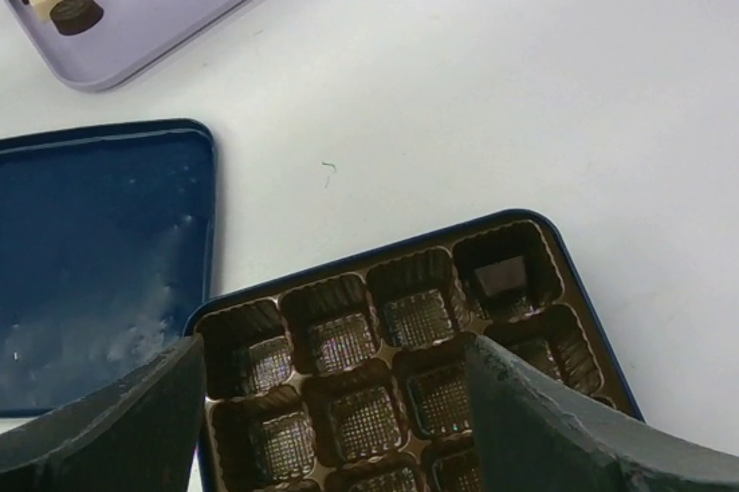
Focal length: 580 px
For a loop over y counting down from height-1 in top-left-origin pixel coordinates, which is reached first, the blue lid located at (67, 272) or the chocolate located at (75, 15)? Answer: the blue lid
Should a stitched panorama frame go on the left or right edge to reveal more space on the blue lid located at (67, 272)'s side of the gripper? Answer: left
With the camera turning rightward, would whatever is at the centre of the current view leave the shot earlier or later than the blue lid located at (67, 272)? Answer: later
